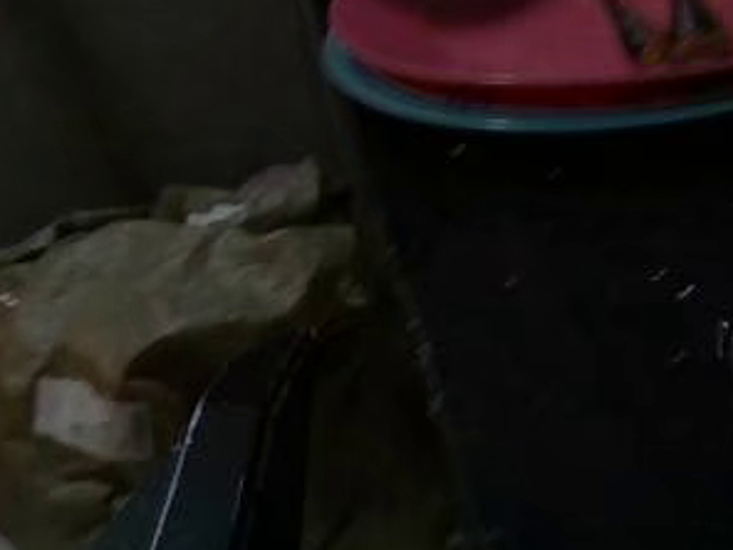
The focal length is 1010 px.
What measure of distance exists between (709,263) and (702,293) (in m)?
0.013

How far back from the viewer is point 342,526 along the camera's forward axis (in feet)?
3.594

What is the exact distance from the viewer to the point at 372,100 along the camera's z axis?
0.319 m

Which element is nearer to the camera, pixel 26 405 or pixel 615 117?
pixel 615 117

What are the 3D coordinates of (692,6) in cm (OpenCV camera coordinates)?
(11.3, -9.3, 33.2)

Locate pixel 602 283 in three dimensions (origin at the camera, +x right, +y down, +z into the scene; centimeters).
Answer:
(5.8, 0.2, 24.0)

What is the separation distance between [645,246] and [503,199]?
4.8 centimetres

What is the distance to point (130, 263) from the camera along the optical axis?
104.0 centimetres

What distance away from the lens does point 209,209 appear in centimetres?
112.8

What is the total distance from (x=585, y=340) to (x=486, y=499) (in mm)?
52

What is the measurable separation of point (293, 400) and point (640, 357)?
0.135 m

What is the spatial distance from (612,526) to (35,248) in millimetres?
1032

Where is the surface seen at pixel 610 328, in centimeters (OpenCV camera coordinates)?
(5.6, 1.2, 22.5)

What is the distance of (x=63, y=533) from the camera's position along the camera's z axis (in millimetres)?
1092

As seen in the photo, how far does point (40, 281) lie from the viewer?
1068mm

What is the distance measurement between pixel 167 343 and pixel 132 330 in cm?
4.0

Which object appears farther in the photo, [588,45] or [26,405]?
[26,405]

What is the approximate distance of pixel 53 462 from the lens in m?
1.031

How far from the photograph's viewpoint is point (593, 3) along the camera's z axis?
1.210ft

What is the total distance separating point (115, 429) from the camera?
39.09 inches
